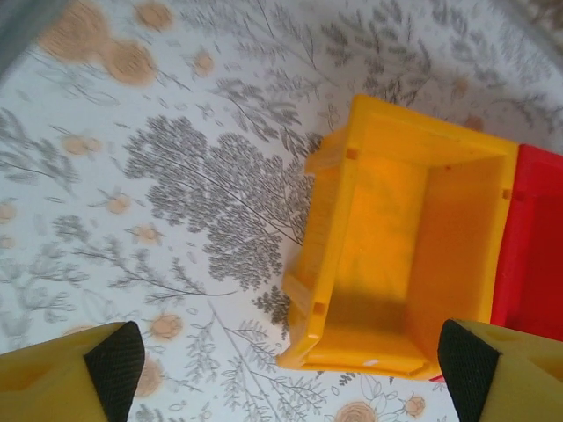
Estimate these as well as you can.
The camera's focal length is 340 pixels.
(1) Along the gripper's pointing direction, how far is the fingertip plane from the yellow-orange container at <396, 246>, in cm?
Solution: 17.6 centimeters.
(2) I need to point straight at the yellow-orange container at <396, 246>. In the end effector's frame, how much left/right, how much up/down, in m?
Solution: Right by 0.091 meters; down by 0.080 meters.
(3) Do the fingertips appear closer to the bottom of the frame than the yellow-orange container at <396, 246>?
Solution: Yes.
